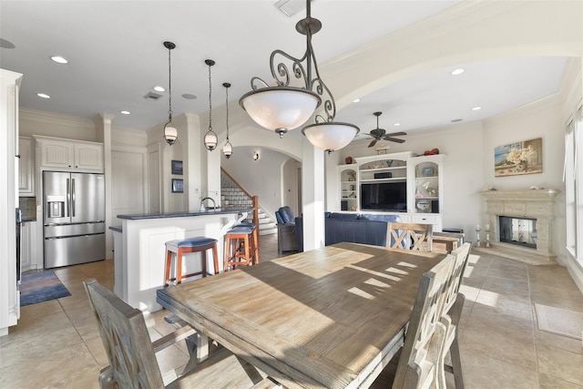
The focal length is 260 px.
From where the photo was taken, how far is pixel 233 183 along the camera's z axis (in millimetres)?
9367

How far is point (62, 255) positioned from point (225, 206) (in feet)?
13.9

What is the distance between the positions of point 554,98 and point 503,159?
130 cm

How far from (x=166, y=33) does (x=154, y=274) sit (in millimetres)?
2442

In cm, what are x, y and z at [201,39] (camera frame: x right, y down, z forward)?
(-88, -152, 260)

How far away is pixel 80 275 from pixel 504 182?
7.77 m

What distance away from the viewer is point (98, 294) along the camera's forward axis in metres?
0.74

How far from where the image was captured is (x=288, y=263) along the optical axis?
181 cm

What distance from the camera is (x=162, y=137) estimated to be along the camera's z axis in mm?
5484

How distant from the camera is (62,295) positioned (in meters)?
3.21

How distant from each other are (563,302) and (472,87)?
117 inches

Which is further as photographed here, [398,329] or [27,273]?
[27,273]

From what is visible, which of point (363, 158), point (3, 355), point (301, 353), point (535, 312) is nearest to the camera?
point (301, 353)

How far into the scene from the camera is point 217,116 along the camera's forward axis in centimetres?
453

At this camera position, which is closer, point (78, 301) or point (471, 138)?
point (78, 301)

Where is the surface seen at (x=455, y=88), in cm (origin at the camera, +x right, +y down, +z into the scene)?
(245, -158, 396)

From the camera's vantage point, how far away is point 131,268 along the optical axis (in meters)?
2.69

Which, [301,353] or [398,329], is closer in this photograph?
[301,353]

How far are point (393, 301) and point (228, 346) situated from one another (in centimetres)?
73

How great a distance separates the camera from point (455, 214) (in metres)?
6.15

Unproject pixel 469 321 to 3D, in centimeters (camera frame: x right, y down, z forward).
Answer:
(168, 120, 250)

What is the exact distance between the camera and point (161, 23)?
2.35 meters

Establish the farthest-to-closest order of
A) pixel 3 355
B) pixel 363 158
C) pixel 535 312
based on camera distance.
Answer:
1. pixel 363 158
2. pixel 535 312
3. pixel 3 355
